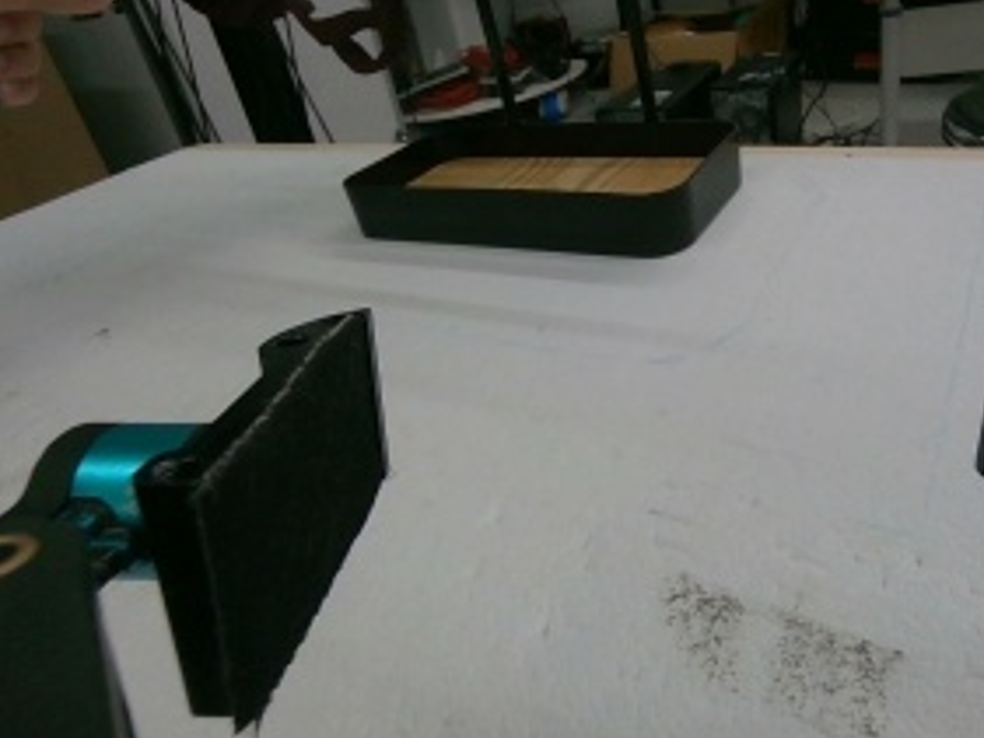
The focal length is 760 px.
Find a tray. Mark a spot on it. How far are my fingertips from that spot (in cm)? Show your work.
Where the fingertips would meet: pixel (661, 365), depth ≈ 11.2 cm
Tray: pixel (544, 208), depth ≈ 34.6 cm
Ahead = object depth - fingertip depth = 34.6 - 11.2 = 23.4 cm
Right of the fingertips ≈ -3.5 cm
Down from the fingertips ≈ -5.8 cm
Straight-line distance = √(ahead² + right² + down²) = √(23.4² + (-3.5)² + (-5.8)²) = 24.4 cm
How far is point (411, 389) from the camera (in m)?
0.276
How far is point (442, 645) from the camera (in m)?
0.178
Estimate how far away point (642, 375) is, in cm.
26.0
